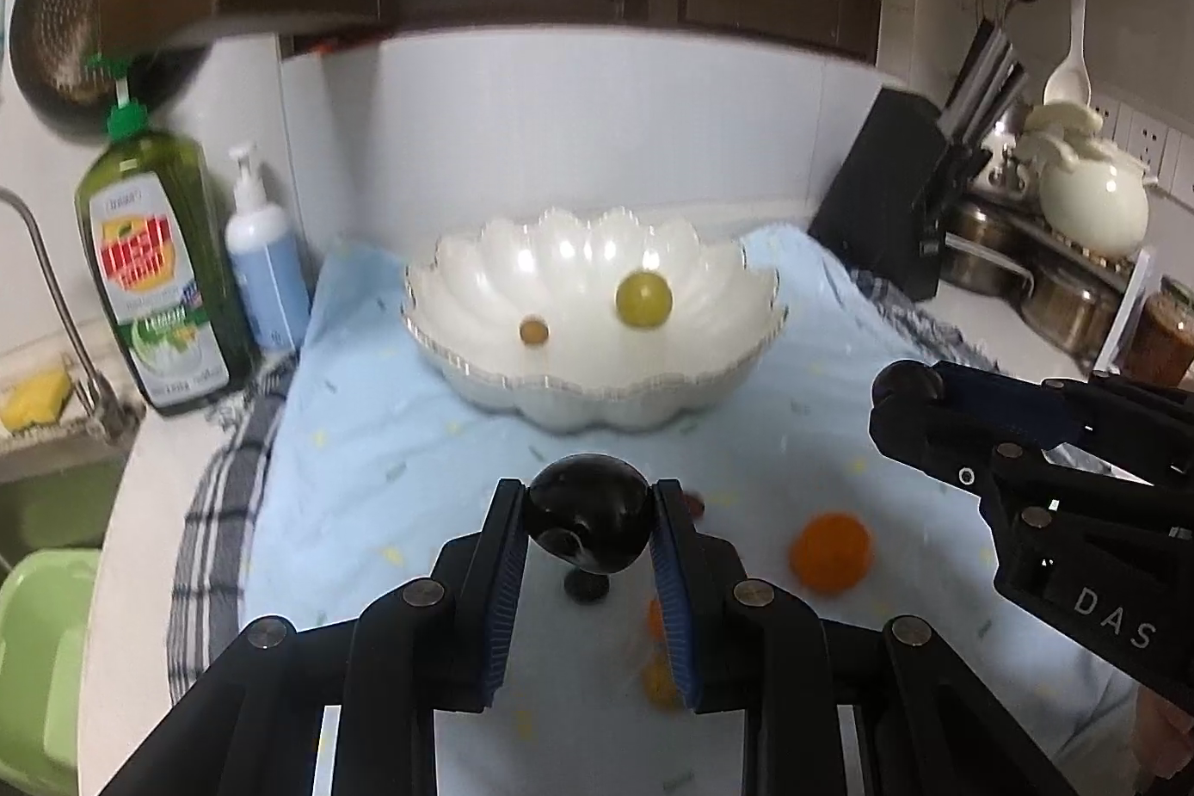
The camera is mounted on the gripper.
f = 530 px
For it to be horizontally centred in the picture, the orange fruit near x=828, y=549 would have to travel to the left.
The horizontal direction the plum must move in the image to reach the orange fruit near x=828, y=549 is right.
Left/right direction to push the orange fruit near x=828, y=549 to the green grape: left.
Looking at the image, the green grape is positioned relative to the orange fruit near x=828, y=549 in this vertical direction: up.
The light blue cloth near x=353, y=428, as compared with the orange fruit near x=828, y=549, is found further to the left in the image.
